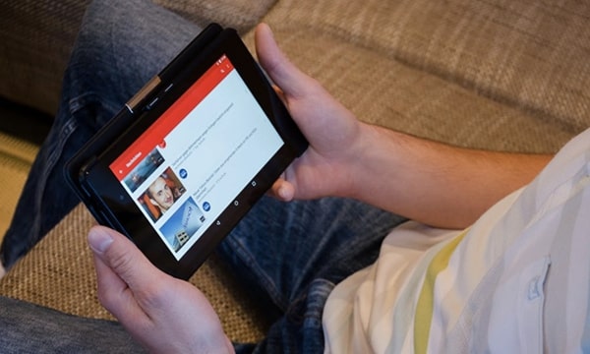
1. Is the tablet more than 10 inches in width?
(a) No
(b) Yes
a
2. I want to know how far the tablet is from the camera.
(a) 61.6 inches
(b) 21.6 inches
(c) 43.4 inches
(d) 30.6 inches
c
